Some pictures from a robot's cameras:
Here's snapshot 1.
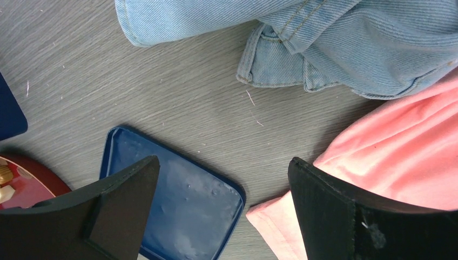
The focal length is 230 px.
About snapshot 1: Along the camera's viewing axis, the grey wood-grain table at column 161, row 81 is 248 millimetres out.
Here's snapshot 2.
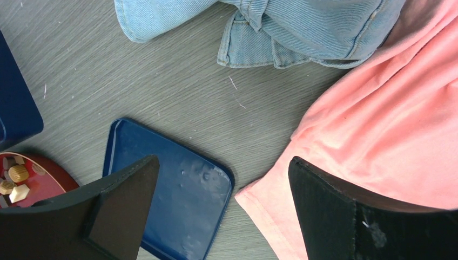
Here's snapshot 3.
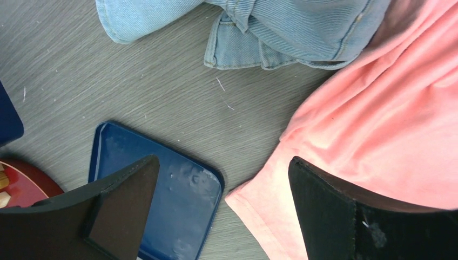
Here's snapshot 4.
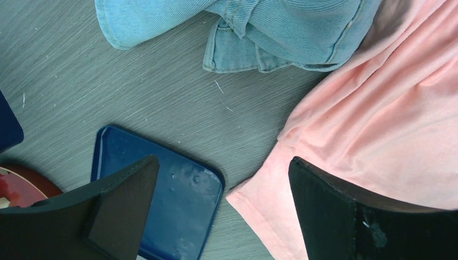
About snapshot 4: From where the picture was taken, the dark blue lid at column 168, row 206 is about 318 millimetres away.
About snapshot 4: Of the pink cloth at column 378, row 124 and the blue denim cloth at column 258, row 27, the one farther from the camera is the pink cloth.
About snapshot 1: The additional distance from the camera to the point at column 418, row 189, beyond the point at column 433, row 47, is 98 millimetres.
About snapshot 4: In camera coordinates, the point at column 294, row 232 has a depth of 271 millimetres.
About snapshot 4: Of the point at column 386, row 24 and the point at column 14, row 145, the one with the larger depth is the point at column 14, row 145.
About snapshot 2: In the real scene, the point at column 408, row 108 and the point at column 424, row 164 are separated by 52 millimetres, point to point.
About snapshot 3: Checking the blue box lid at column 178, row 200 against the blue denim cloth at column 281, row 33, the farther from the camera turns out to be the blue box lid.
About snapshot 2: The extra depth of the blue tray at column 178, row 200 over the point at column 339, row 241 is 230 millimetres.
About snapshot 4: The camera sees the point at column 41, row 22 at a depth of 299 millimetres.
